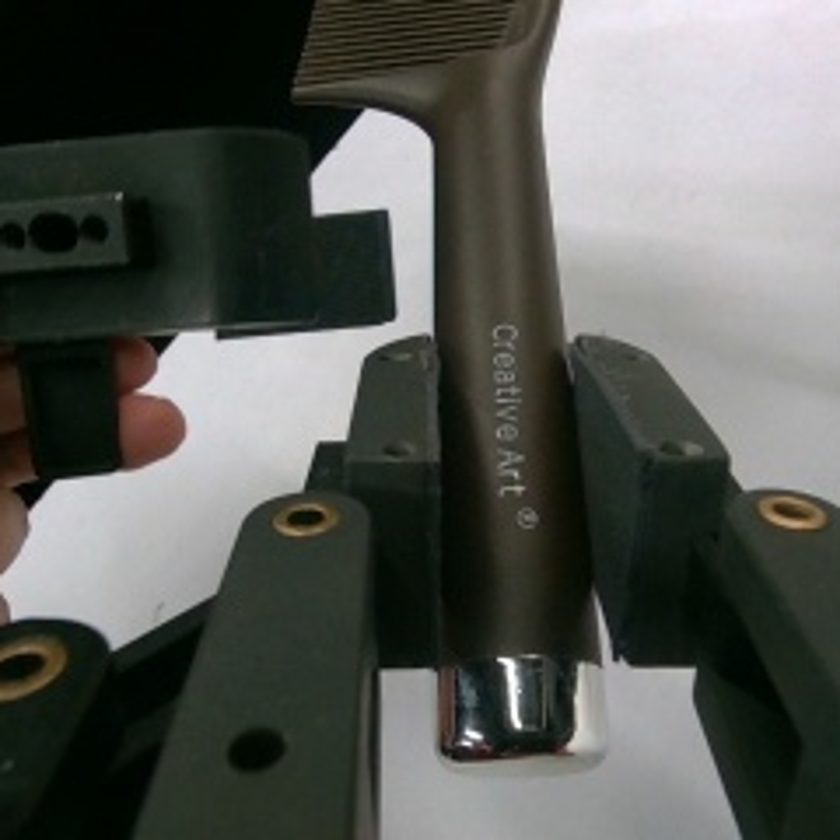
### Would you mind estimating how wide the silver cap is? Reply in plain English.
Best guess: 1.2cm.

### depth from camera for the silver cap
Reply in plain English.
Close to 7.9cm.

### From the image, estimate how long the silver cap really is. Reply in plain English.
1.8cm end to end.

